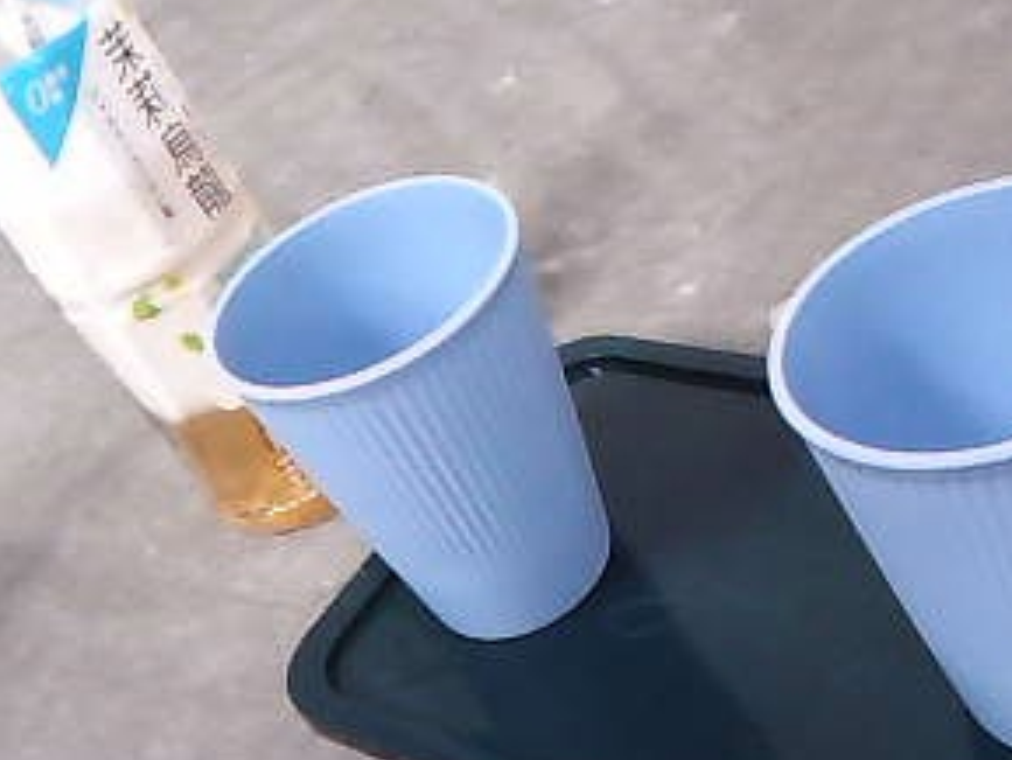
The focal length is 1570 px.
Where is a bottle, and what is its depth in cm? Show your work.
Position in the image: (43, 89)
Edge pixels: (22, 256), (206, 134)
Size in the image = sqrt((206 - 22)**2 + (256 - 134)**2) = 221 px
True size ~ 6.1 cm
Depth = focal length * true size / size in the image = 1570 * 6.1 / 221 = 43.3 cm
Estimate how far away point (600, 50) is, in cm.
65.9
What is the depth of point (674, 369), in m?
0.487
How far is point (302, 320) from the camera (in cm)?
41.0
